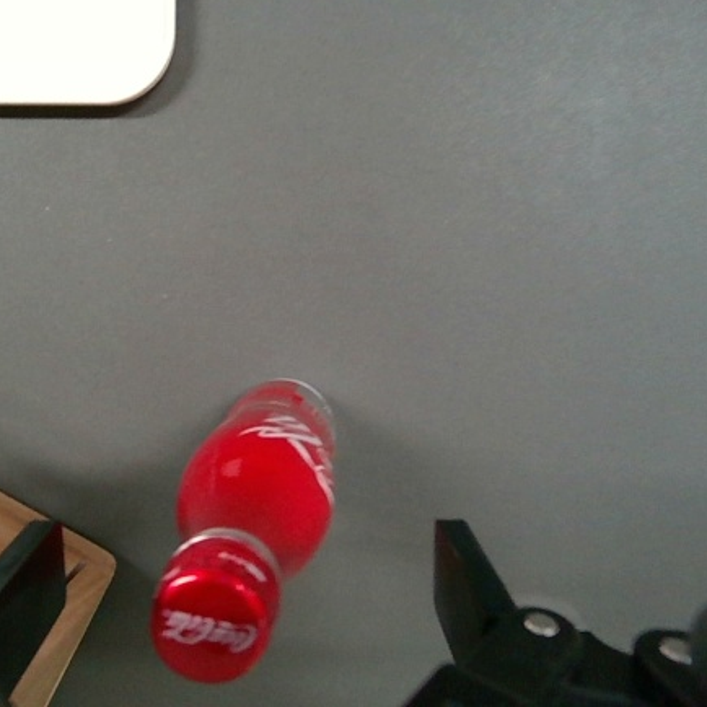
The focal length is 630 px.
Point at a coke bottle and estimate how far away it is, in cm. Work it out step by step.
Position in the image: (253, 504)
Endpoints: (177, 496), (307, 561)
Size in the image = sqrt((307 - 177)^2 + (561 - 496)^2) = 145 px
Real size: about 4.7 cm
Distance from the camera = focal length * real size / size in the image = 630 * 4.7 / 145 = 20.4 cm
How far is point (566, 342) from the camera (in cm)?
31.0
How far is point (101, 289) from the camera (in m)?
0.322
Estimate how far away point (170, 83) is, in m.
0.313
